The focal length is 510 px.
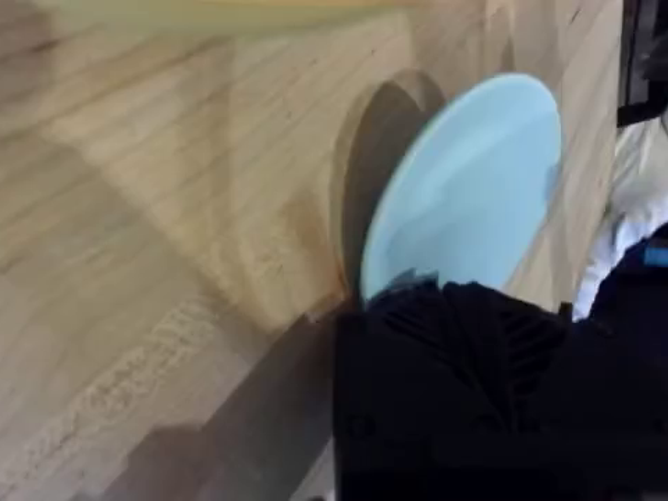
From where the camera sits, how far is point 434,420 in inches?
5.02

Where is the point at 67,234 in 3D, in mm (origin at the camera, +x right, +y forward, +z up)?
(-48, 91, 3)

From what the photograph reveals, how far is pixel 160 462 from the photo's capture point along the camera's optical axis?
0.11 m

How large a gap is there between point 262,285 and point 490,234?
10.7 cm

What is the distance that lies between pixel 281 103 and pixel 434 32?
0.11 metres

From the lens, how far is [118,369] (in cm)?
10.3

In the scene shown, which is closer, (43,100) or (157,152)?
(43,100)

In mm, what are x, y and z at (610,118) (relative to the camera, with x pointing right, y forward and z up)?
(394, 733, 187)

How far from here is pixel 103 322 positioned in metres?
0.10

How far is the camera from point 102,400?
100 millimetres

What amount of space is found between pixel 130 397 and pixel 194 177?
1.95 inches

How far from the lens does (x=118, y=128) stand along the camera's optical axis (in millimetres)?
97

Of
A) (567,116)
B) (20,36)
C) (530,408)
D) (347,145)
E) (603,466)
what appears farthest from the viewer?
(567,116)

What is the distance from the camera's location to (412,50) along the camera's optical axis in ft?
0.65

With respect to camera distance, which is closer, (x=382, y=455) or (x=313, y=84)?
(x=382, y=455)

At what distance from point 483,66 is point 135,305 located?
9.05 inches

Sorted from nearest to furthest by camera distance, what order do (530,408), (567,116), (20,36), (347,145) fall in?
(20,36) < (530,408) < (347,145) < (567,116)

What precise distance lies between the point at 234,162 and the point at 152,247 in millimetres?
31

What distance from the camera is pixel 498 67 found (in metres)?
0.29

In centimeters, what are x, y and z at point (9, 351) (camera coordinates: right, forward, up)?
(-5.5, 8.5, -1.7)

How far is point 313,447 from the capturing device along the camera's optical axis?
0.554 ft

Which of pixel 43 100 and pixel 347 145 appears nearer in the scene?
pixel 43 100

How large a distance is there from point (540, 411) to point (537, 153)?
0.11 meters
